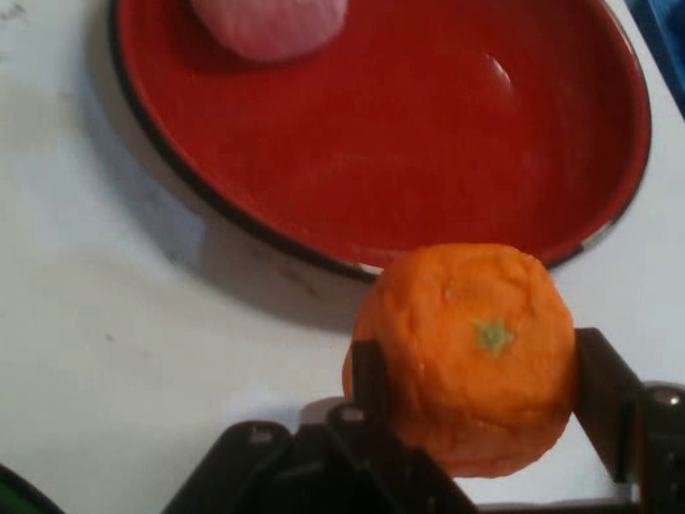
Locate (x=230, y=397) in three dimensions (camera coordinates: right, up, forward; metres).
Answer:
(-0.040, -0.050, 0.285)

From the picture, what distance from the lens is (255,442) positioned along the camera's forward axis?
0.130m

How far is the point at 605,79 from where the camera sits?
0.379 m

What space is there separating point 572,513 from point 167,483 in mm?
180

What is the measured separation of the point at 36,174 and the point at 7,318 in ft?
0.200

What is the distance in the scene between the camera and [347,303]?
1.039 ft

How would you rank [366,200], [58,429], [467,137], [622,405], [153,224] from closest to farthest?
[622,405] → [58,429] → [153,224] → [366,200] → [467,137]

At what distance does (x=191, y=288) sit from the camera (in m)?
0.301

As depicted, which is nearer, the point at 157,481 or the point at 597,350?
the point at 597,350

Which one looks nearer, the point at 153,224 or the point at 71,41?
the point at 153,224

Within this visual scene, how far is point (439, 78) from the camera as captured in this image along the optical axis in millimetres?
386

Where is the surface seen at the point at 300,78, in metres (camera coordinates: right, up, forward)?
(-0.019, 0.082, 0.363)

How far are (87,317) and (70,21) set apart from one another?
141 mm

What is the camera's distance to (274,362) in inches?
11.66

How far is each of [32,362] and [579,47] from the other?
0.288 metres

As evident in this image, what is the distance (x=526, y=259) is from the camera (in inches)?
7.50

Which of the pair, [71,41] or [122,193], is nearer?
[122,193]

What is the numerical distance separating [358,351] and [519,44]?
27.6 centimetres

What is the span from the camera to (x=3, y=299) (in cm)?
28.0

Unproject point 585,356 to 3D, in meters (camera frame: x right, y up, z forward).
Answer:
(0.051, -0.021, 0.170)

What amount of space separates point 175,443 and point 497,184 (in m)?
0.184

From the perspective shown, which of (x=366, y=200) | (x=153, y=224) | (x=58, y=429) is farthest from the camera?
(x=366, y=200)

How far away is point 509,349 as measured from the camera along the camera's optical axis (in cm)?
17.1
